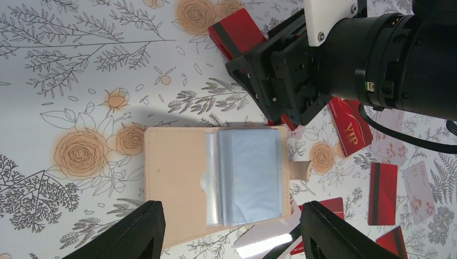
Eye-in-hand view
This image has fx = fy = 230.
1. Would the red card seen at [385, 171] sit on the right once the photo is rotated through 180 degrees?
No
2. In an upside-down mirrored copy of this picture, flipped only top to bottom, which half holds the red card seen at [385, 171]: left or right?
Right
